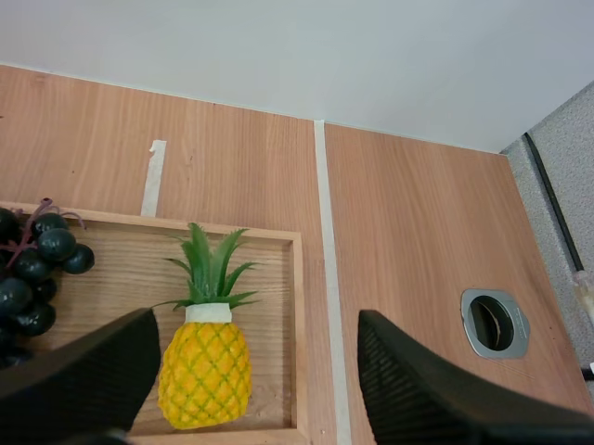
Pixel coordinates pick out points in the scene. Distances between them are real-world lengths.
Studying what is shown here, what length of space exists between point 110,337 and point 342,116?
368 millimetres

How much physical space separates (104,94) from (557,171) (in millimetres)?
500

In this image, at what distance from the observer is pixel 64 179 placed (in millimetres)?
300

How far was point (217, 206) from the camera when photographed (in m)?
0.331

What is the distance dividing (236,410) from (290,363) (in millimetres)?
70

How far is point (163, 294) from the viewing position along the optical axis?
277 mm

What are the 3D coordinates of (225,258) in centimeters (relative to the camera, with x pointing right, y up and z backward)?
(-5.2, -2.3, -25.5)

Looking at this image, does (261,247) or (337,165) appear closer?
(261,247)

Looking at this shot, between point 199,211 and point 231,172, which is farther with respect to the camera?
point 231,172

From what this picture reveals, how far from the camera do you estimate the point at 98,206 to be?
0.983 feet

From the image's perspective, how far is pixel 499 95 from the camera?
38.8 centimetres

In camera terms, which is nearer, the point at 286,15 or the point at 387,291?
the point at 286,15

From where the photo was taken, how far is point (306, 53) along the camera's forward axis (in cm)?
33.2

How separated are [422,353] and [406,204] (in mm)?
333

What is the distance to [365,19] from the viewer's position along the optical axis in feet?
0.994

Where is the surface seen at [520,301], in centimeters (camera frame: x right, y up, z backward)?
(24.0, -8.2, -38.8)

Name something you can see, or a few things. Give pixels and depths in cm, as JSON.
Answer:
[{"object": "pineapple", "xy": [205, 366], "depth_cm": 21.2}]

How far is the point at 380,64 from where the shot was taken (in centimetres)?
34.6
